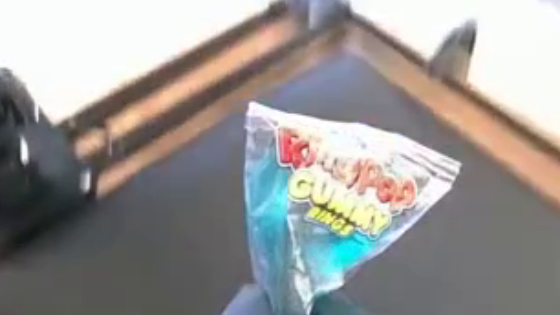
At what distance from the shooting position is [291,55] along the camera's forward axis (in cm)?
61.3

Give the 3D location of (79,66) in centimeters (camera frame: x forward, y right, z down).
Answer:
(61.8, -21.1, -9.5)

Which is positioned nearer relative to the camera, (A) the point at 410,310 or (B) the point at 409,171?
(B) the point at 409,171

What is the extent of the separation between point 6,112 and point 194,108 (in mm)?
191

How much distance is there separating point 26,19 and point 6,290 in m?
0.360

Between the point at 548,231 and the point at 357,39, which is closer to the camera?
the point at 548,231

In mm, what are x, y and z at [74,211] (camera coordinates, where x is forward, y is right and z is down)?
(496, -177, 46)

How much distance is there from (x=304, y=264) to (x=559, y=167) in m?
0.463

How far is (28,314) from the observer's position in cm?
43.6

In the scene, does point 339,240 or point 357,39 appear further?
point 357,39

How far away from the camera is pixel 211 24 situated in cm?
64.2

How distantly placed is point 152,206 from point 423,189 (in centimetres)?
41.8

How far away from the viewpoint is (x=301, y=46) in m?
0.616

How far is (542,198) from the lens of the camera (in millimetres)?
493

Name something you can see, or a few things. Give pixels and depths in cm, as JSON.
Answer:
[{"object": "blue-and-white candy", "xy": [335, 200], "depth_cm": 9.9}]

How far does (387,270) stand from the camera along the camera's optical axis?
0.455 m

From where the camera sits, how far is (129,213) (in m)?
0.495

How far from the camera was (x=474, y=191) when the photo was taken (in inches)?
19.68
